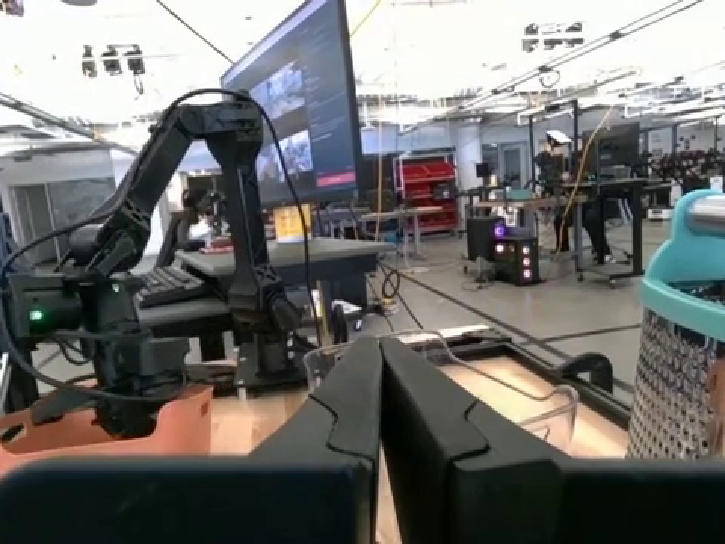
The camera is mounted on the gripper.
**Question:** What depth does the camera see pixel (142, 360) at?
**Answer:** 18.8 inches.

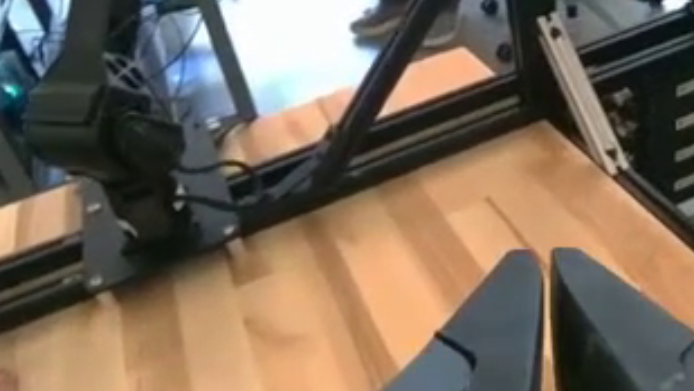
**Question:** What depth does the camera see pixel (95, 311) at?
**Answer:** 24.8 inches.

